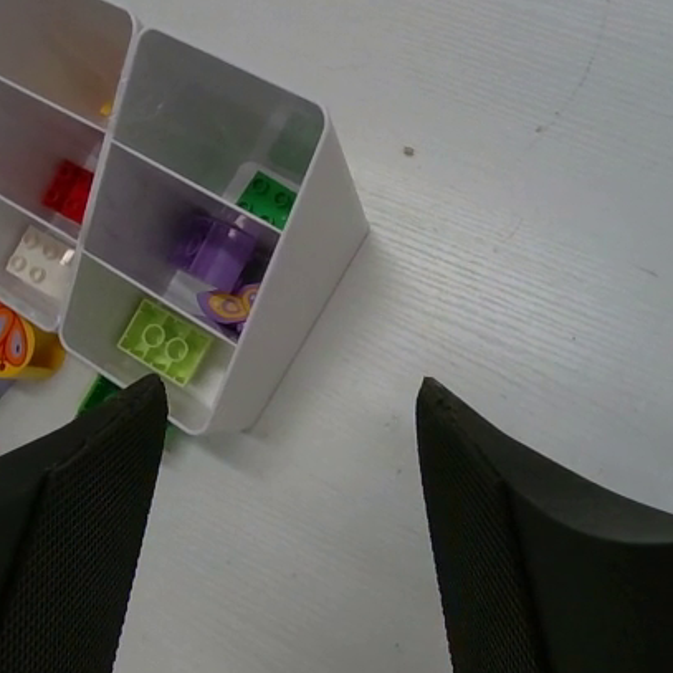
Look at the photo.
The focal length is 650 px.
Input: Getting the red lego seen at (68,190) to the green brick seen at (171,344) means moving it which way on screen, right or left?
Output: Right
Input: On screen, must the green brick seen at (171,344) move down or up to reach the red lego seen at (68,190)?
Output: Up
